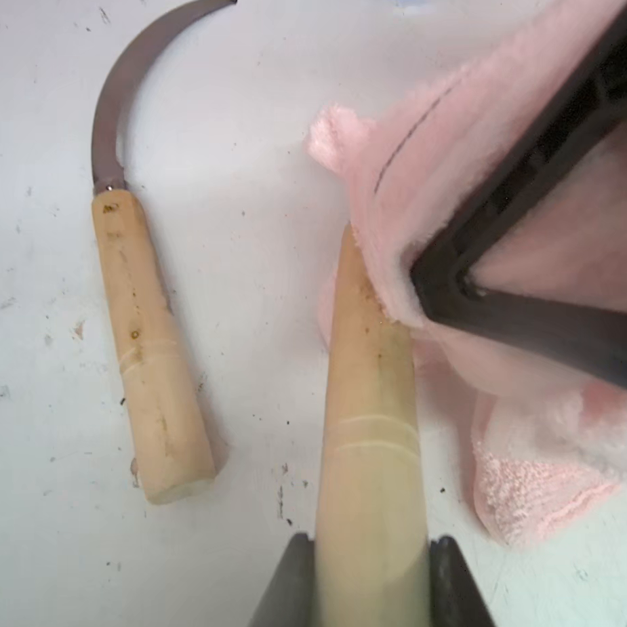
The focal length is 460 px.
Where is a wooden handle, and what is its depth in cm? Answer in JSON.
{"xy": [173, 451], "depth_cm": 15.3}
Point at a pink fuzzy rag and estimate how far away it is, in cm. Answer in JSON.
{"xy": [566, 436], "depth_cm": 10.8}
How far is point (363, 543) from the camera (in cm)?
8.0
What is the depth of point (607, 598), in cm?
16.3
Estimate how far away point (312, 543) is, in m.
0.09
